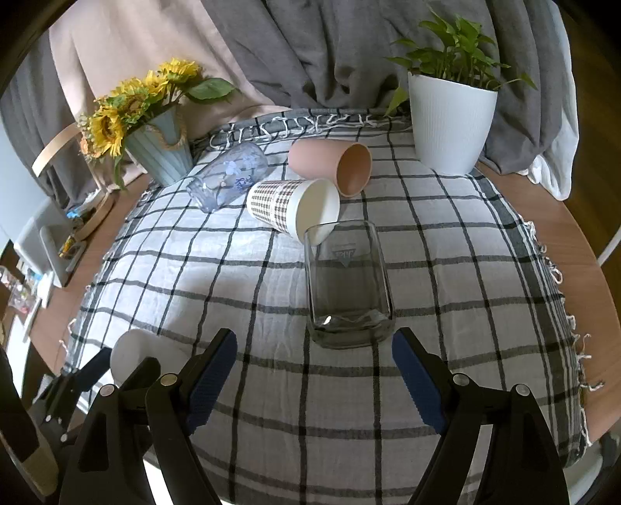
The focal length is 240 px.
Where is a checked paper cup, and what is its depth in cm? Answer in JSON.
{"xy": [290, 206], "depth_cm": 21.8}
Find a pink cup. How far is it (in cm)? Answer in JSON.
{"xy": [313, 158], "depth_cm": 27.8}
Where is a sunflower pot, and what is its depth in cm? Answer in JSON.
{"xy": [158, 144], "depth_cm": 34.8}
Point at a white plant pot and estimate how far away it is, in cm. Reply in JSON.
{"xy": [451, 114], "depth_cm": 22.6}
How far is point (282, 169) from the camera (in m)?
0.369
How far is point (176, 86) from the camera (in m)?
0.303
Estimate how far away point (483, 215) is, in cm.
24.9
